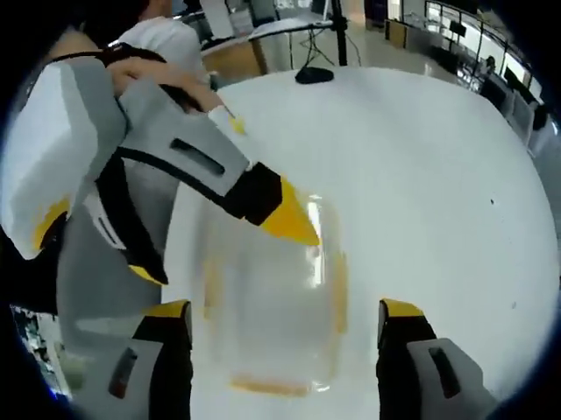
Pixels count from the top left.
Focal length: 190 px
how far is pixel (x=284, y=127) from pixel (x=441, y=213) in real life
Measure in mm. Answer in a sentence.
Taking depth into account, pixel (x=441, y=213) and pixel (x=284, y=127) are 302 mm apart.
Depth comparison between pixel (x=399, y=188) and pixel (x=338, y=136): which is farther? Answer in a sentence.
Between pixel (x=338, y=136) and pixel (x=399, y=188), the one that lies farther from the camera is pixel (x=338, y=136).
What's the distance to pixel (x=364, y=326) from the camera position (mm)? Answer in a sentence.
The distance between the camera and pixel (x=364, y=326) comes out to 166 mm.
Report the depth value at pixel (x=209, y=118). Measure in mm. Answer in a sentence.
The distance between the camera and pixel (x=209, y=118) comes out to 60 mm.
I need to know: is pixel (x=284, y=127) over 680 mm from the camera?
No.
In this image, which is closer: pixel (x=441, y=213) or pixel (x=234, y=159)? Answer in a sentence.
Of pixel (x=441, y=213) and pixel (x=234, y=159), the one in front from the camera's view is pixel (x=234, y=159).
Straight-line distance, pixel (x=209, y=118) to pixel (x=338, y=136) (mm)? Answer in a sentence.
Pixel (x=209, y=118) and pixel (x=338, y=136) sit about 273 mm from each other.
